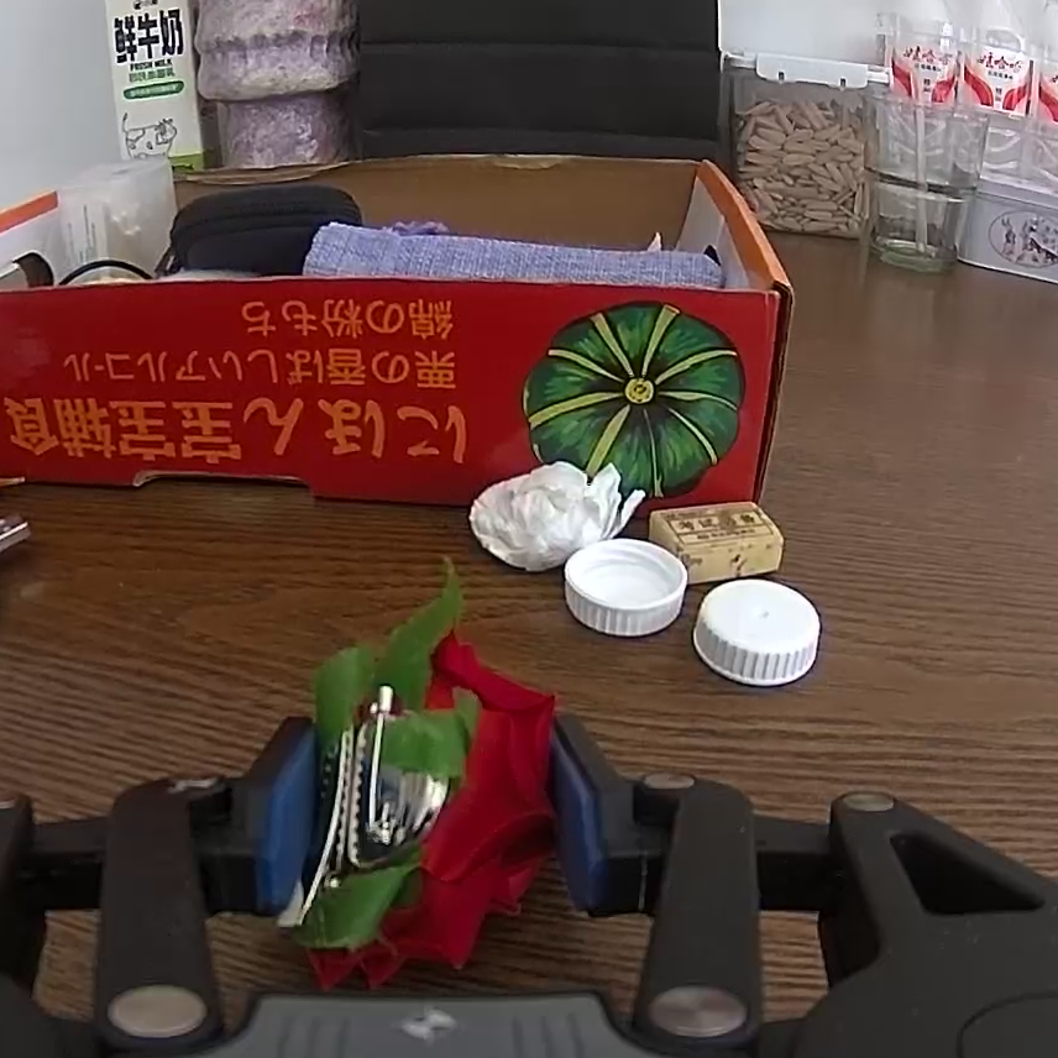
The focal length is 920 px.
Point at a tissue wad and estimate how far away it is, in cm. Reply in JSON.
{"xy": [549, 517], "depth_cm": 23.7}
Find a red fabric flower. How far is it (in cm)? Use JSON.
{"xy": [475, 776], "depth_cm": 12.5}
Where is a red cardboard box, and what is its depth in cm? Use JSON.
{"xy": [308, 399], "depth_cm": 26.1}
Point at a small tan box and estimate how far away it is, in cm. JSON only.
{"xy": [716, 544], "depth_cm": 23.1}
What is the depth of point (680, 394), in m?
0.24
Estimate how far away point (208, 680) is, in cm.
21.2
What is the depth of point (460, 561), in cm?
25.1
